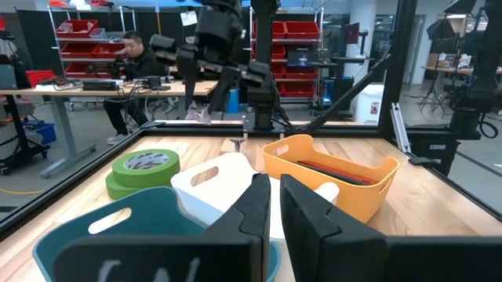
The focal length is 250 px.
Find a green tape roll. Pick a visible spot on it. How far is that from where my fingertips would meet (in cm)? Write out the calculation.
Where the fingertips would meet: pixel (276, 187), depth ≈ 11.0 cm
Green tape roll: pixel (145, 168), depth ≈ 45.2 cm
Forward = object depth − fingertip depth = 45.2 − 11.0 = 34.2 cm
Right of the fingertips ≈ -20.2 cm
Down from the fingertips ≈ 2.6 cm
Distance = √(forward² + right² + down²) = √(34.2² + (-20.2)² + 2.6²) = 39.8 cm
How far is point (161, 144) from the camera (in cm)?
70.2
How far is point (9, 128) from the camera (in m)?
2.38
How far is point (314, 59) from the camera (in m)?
3.80
